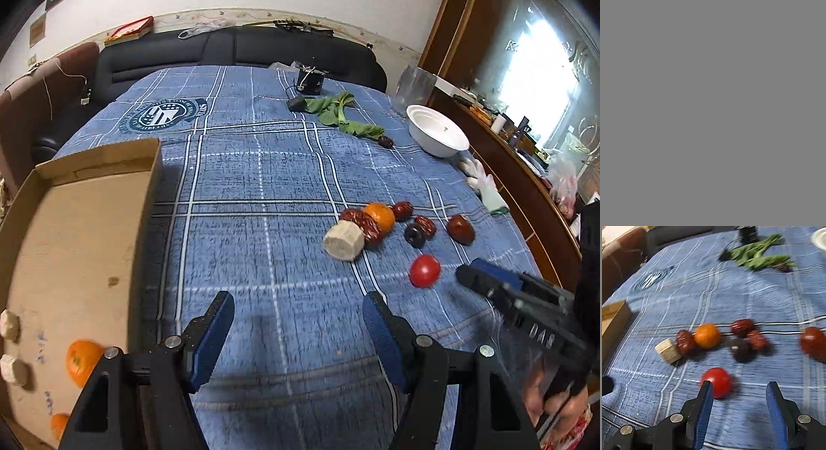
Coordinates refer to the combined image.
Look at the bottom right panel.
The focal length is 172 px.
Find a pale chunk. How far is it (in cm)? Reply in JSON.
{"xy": [668, 350], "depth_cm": 19.3}
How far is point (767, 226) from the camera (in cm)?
51.8
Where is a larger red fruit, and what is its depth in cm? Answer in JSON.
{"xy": [819, 343], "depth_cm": 15.6}
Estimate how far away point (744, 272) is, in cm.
29.3
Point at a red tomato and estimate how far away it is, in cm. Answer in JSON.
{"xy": [718, 381], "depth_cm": 15.3}
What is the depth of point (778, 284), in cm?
24.8
